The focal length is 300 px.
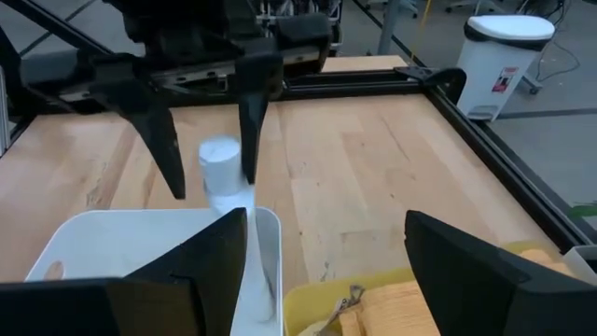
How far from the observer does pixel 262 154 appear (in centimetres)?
46.7

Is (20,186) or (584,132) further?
(584,132)

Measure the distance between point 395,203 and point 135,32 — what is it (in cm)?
34.0

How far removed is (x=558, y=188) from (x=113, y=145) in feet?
6.779

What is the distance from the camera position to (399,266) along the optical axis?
13.14 inches

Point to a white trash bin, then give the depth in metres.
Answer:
(505, 56), 1.708 metres

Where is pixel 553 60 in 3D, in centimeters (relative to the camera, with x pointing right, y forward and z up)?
(241.8, 285.7, 106.0)

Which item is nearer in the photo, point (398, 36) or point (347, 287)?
point (347, 287)

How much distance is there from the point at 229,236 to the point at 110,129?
1.723ft

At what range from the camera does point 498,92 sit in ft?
6.204

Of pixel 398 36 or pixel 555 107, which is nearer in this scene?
pixel 555 107

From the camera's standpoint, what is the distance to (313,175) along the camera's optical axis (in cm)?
43.5

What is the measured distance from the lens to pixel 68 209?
0.378 metres

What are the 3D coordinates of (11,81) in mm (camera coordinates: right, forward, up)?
(-459, 476, 142)

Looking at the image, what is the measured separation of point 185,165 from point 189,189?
0.050m

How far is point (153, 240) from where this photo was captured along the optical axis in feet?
1.020

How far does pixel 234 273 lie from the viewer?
8.7cm

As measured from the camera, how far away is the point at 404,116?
0.557m
